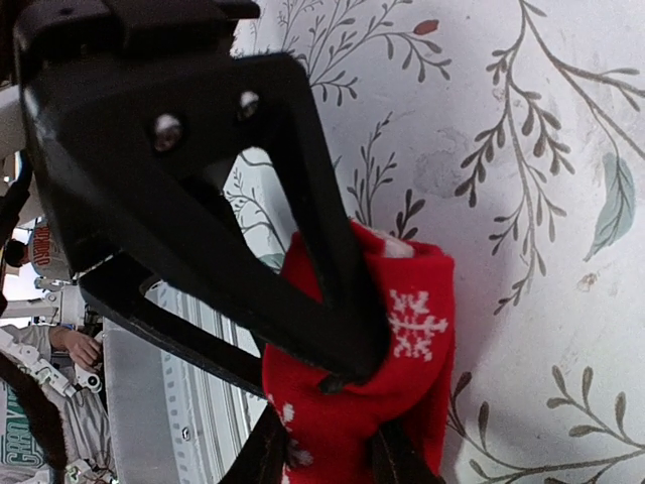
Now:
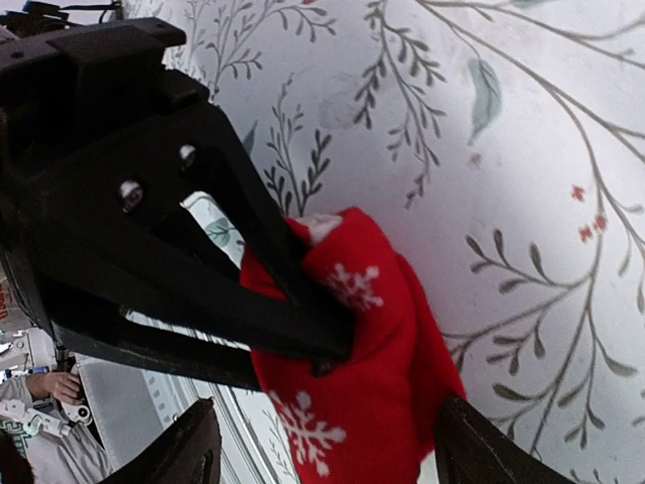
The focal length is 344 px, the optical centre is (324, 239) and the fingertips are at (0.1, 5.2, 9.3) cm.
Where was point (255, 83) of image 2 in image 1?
[346, 112]
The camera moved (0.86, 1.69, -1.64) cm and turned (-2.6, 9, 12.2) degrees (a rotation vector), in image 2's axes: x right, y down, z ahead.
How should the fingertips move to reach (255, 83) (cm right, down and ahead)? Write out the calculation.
In image 1: (346, 112)
Lens distortion: too large to triangulate
Depth ≈ 14.9 cm
Right of the camera ≈ -3.3 cm
Down from the camera ≈ -7.4 cm
From the fingertips = (right, down, depth) - fingertips = (-3.3, -7.4, 14.9) - (0.1, 5.2, 9.3) = (-3.4, -12.6, 5.6) cm
Between the fingers? no
